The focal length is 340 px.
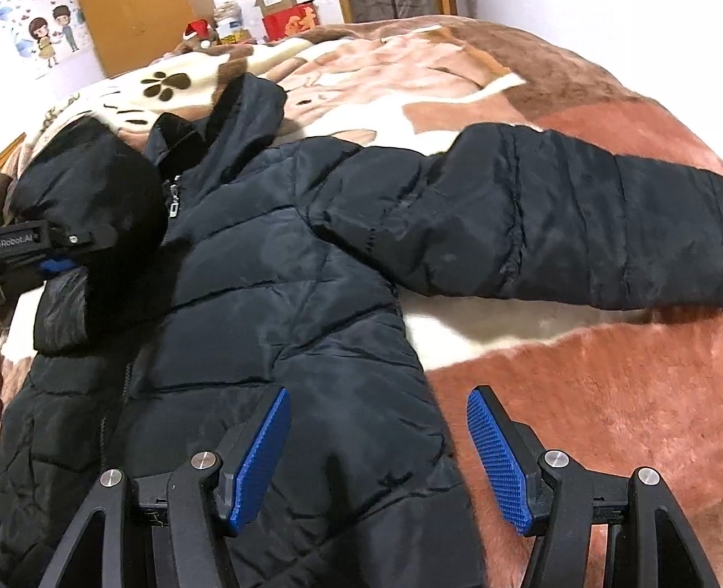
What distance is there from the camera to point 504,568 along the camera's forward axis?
112 mm

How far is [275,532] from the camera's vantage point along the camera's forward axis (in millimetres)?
133

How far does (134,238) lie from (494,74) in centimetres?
54.0

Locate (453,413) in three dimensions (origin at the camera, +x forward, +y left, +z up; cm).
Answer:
(18.3, -5.3, -6.9)

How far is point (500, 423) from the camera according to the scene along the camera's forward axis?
85 millimetres

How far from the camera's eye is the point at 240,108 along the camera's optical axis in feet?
1.197

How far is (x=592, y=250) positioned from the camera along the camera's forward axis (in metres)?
0.185

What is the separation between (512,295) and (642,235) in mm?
116

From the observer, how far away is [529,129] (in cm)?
22.1

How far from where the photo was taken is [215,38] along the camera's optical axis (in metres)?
1.552

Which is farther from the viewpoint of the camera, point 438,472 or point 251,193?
point 251,193

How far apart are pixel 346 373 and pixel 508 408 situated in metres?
0.096

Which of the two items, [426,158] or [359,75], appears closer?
[426,158]

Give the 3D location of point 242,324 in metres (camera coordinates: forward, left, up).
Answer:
(0.226, 0.083, -0.020)

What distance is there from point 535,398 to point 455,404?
49 millimetres

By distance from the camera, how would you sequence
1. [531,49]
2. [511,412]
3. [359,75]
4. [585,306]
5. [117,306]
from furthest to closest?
[359,75]
[531,49]
[117,306]
[585,306]
[511,412]

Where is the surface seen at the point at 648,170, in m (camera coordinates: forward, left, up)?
(0.189, -0.232, 0.106)

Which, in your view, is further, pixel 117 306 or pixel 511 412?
pixel 117 306

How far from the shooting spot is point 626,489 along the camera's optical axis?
0.056 metres

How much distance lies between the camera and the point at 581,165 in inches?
8.00

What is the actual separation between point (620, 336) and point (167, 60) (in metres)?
1.012

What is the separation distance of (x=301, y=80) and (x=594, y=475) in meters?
0.842

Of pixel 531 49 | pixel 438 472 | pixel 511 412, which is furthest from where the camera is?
pixel 531 49
